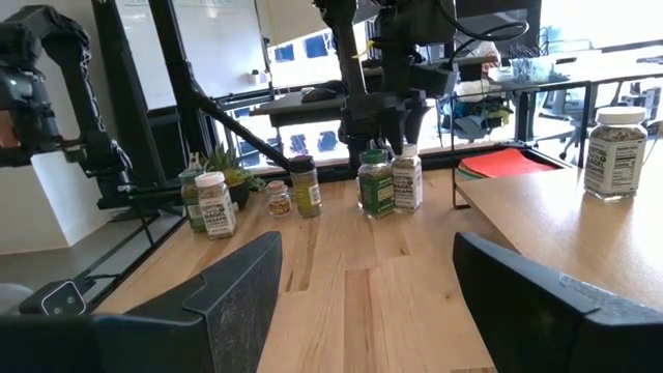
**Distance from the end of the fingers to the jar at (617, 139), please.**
427 mm

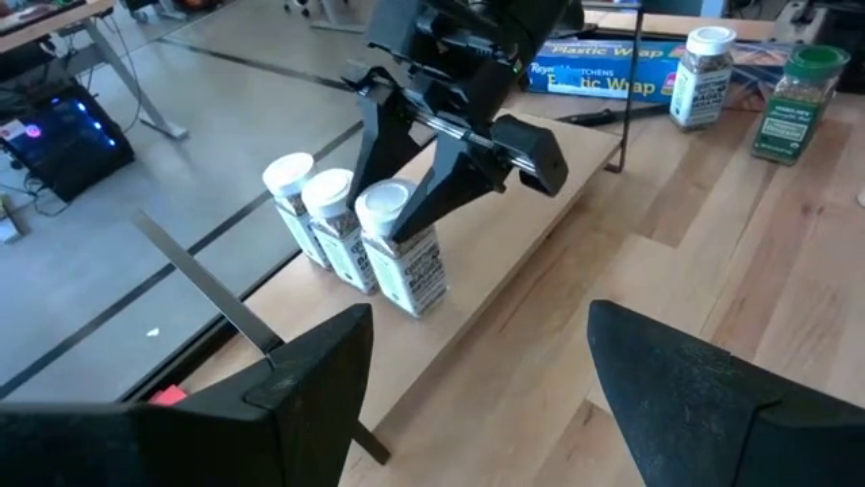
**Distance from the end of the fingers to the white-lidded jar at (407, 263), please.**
204 mm

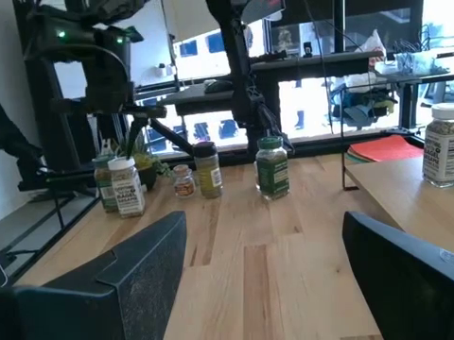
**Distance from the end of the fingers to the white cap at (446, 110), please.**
391 mm

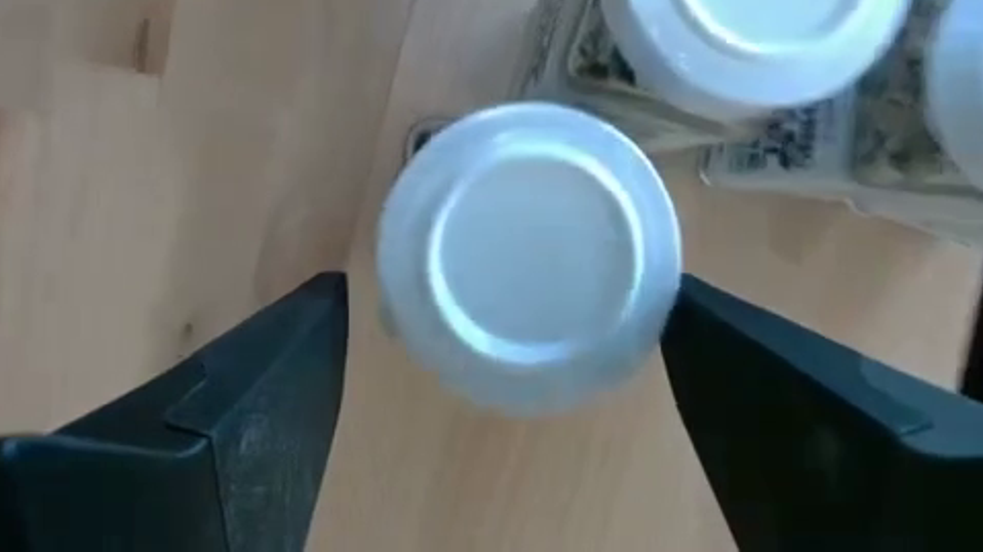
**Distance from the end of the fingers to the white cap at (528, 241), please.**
17 mm

